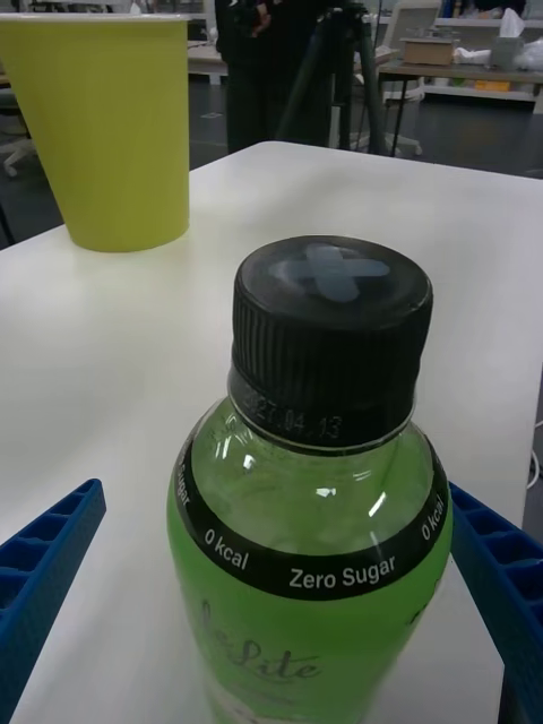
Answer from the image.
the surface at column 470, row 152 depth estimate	151 in
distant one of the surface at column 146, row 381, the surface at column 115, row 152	the surface at column 115, row 152
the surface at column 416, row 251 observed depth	22 in
